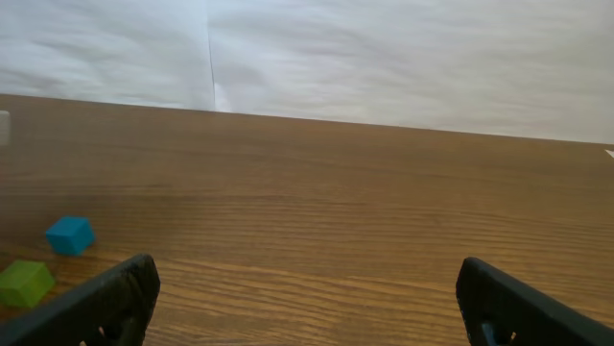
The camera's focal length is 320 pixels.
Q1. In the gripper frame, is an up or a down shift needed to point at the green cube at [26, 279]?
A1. Down

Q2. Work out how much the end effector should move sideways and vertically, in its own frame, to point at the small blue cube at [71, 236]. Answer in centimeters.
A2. 23.3 centimeters left / 12.3 centimeters down

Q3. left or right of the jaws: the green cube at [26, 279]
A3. Left

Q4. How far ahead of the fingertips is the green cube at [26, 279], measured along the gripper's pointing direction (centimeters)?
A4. 10.8 centimeters

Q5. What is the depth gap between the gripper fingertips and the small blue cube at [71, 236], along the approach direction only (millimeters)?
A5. 163 millimeters

